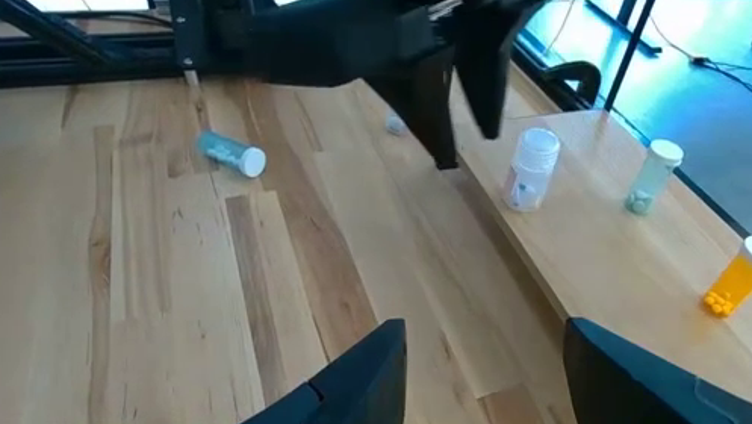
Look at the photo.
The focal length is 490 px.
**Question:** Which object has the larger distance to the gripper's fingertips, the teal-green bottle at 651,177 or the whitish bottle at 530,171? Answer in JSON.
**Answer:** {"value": "teal-green bottle"}

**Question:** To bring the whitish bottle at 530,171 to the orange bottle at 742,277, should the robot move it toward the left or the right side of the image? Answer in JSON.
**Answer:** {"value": "right"}

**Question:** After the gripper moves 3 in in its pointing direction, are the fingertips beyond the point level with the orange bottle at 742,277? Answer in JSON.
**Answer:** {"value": false}

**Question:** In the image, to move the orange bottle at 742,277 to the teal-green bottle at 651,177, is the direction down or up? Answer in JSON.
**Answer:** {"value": "up"}

